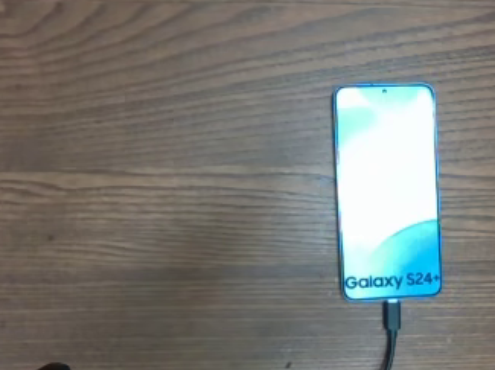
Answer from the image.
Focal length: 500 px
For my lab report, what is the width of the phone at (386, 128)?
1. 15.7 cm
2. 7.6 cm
2. 7.6 cm
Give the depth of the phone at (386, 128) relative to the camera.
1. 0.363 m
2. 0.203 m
1. 0.363 m
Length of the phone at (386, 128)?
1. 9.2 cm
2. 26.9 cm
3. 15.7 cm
3. 15.7 cm
